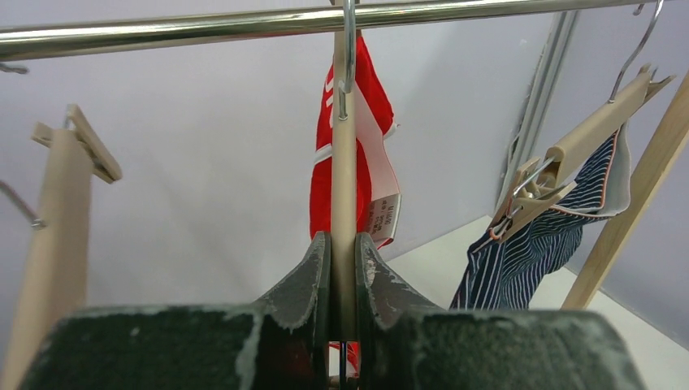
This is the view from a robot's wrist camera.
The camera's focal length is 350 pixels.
[request] From the camera, how far is the point at (28, 171) in mm?
[reply] 399 millimeters
[request] Compute the norm of the vector from the red briefs near (372, 155) to the point at (271, 132). In mm, please.
[reply] 370 millimeters
[request] i need the depth for the red briefs near (372, 155)
In mm, please.
[reply] 188 millimeters
[request] Distance of the point at (405, 244) from the lens in mm?
[reply] 813 millimeters
[request] Check the photo: how much farther is the point at (136, 126) than the point at (586, 342) in mm?
[reply] 399 millimeters
[request] How far back from the lens is the metal rail near (203, 32) in mm?
[reply] 128 millimeters
[request] i need the depth for the point at (96, 244)
In mm, please.
[reply] 482 millimeters
